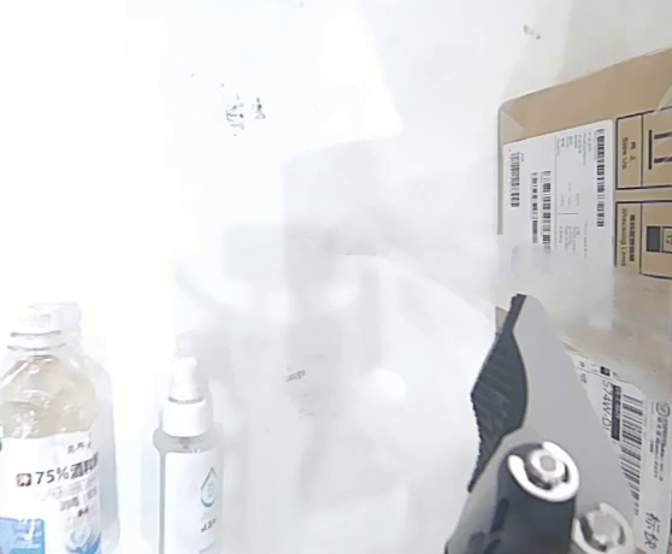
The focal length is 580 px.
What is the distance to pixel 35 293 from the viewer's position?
1.050 ft

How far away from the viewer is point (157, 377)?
34.6 cm

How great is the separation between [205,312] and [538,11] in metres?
0.283

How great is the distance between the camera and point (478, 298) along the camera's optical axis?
0.397 meters

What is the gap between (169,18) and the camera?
325mm

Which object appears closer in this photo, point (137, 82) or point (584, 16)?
point (137, 82)

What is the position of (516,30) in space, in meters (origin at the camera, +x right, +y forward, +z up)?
(0.112, 0.384, 0.155)

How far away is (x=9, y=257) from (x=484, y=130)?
1.000 feet

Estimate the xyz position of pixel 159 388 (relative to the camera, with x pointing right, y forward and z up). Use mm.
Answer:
(-109, 347, -70)

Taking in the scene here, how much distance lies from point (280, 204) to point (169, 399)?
13.5 cm

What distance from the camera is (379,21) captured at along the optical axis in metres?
0.360

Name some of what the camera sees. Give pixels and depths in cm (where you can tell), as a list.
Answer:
- small white spray bottle (187, 476): 32.2 cm
- clear labelled bottle (47, 460)

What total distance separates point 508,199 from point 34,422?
0.305 m

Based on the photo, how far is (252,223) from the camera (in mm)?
352

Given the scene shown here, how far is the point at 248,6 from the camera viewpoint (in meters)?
0.337

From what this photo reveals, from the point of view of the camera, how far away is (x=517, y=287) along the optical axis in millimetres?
380

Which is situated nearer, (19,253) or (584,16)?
(19,253)
